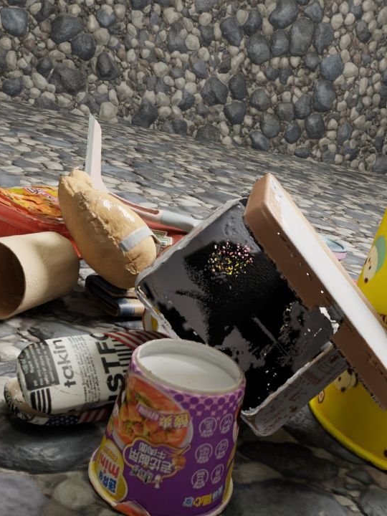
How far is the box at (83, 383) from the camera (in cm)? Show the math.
Endpoints: (21, 351), (164, 336)
Real span ≈ 12.3 cm
Span in the image = sqrt((164 - 21)^2 + (351 - 336)^2) = 144 px
Focal length ≈ 660 px
Distance = focal length * real span / span in the image = 660 * 12.3 / 144 = 56.4 cm
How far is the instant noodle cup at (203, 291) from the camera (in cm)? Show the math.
Endpoints: (137, 290), (255, 290)
Real span ≈ 12.1 cm
Span in the image = 255 - 137 = 118 px
Distance = focal length * real span / span in the image = 660 * 12.1 / 118 = 67.7 cm
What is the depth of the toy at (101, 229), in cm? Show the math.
Endpoints: (58, 183), (155, 260)
Real span ≈ 14.7 cm
Span in the image = sqrt((155 - 58)^2 + (260 - 183)^2) = 124 px
Distance = focal length * real span / span in the image = 660 * 14.7 / 124 = 78.2 cm
